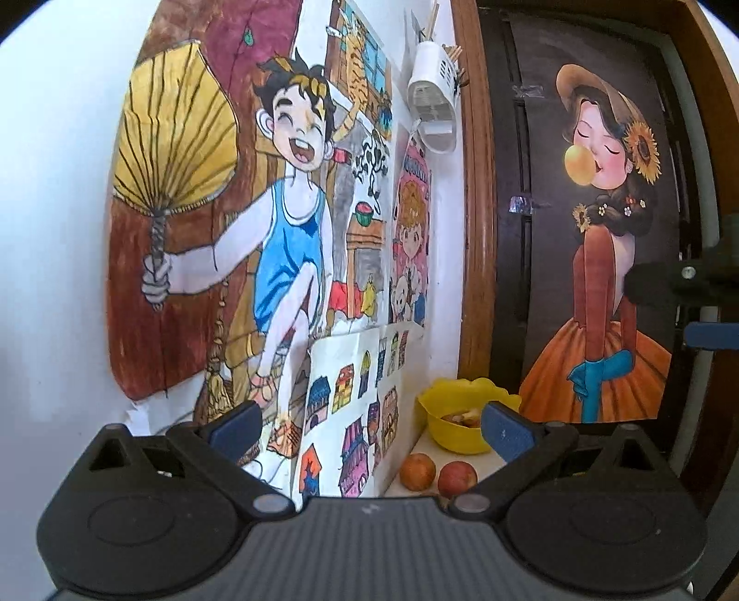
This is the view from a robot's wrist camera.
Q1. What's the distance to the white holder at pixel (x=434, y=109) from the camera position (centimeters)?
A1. 52.1

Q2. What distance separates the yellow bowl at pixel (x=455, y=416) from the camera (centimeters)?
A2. 62.3

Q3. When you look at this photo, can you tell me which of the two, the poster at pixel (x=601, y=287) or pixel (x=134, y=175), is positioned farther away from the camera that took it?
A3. poster at pixel (x=601, y=287)

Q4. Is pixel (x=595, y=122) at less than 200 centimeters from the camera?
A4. yes

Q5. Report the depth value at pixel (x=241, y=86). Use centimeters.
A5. 17.7

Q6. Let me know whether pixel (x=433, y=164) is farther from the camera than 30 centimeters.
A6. yes

